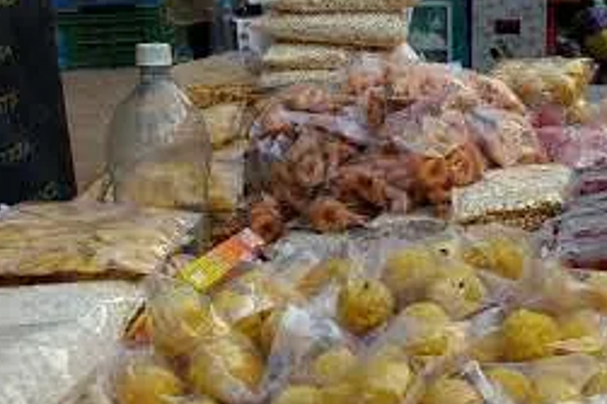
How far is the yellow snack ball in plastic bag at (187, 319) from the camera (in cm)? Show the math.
Opposite edges: (176, 287), (176, 359)
Actual span ≈ 11.3 cm
Span in the image = 359 − 287 = 72 px
Focal length ≈ 1430 px
Depth = focal length × actual span / span in the image = 1430 × 11.3 / 72 = 224.4 cm
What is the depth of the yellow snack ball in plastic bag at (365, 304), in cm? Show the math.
Opposite edges: (363, 277), (363, 337)
Actual span ≈ 9.6 cm
Span in the image = 337 − 277 = 60 px
Depth = focal length × actual span / span in the image = 1430 × 9.6 / 60 = 228.8 cm
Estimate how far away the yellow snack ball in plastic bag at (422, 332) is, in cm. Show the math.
Opposite edges: (390, 334), (464, 334)
Actual span ≈ 11.2 cm
Span in the image = 464 − 390 = 74 px
Depth = focal length × actual span / span in the image = 1430 × 11.2 / 74 = 216.4 cm
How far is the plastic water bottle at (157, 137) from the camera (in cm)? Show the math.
Opposite edges: (166, 42), (152, 208)
Actual span ≈ 37.3 cm
Span in the image = √((166 − 152)² + (208 − 42)²) = 167 px
Depth = focal length × actual span / span in the image = 1430 × 37.3 / 167 = 319.4 cm
